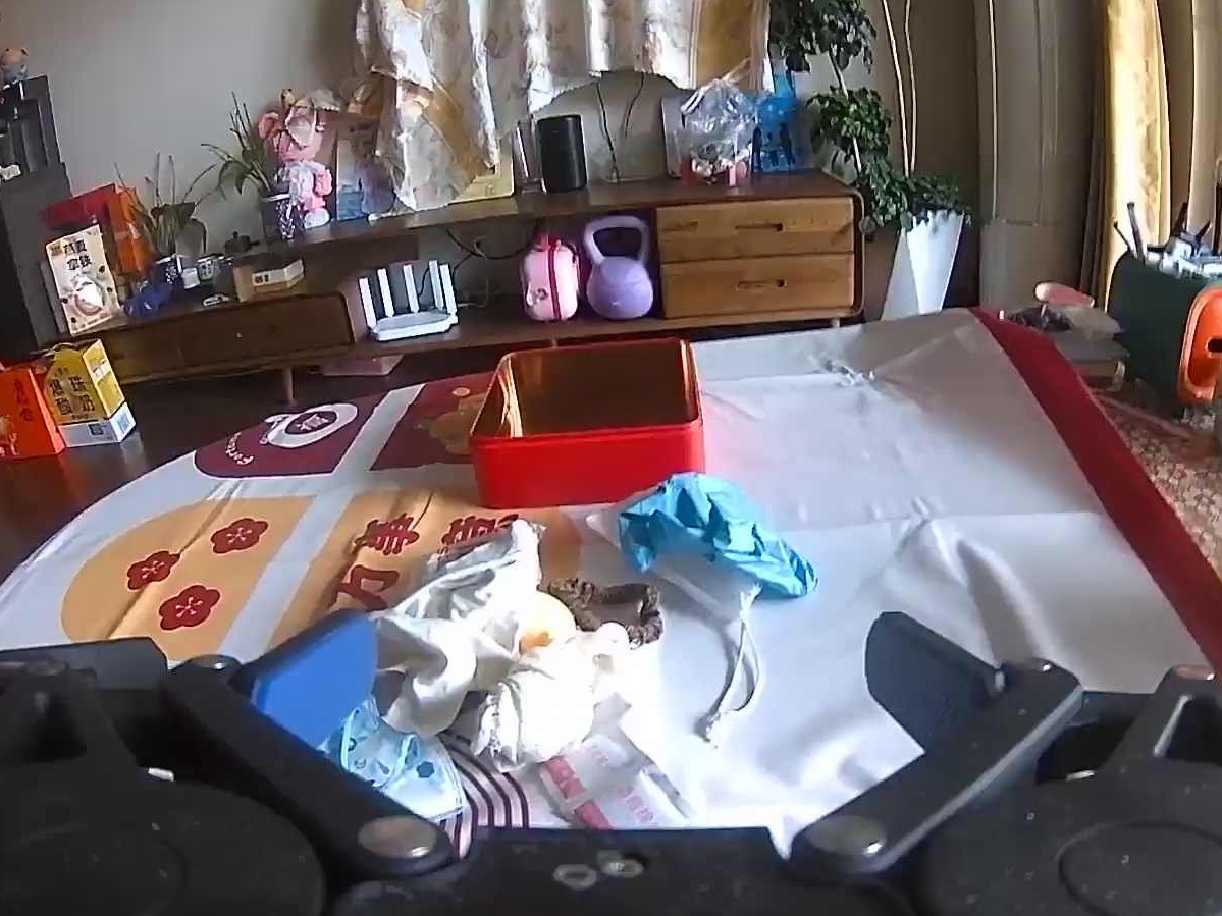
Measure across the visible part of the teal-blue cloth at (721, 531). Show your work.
True size ≈ 10.7 cm
Endpoints: (620, 513), (786, 543)
Size in the image = √((786 − 620)² + (543 − 513)²) = 169 px
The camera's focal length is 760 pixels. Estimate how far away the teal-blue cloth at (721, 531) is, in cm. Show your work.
Depth = focal length × true size ÷ size in the image = 760 × 10.7 ÷ 169 = 48.1 cm
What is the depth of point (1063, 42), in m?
1.452
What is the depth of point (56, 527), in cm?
160.8
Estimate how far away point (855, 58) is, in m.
1.773
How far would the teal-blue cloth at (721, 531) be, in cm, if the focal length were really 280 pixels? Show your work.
Depth = focal length × true size ÷ size in the image = 280 × 10.7 ÷ 169 = 17.7 cm
